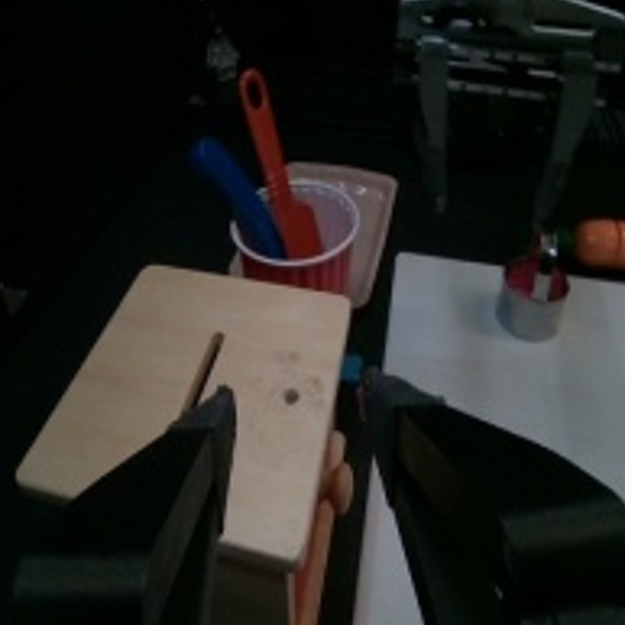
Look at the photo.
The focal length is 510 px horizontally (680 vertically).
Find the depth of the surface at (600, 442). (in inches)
14.2
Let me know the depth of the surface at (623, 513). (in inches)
3.0
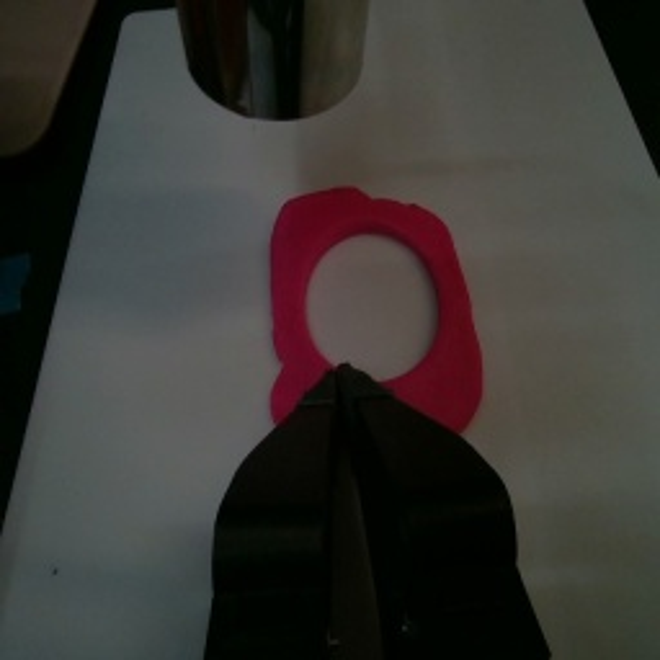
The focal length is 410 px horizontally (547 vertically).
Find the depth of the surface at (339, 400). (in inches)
5.1
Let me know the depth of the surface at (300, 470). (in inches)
3.4
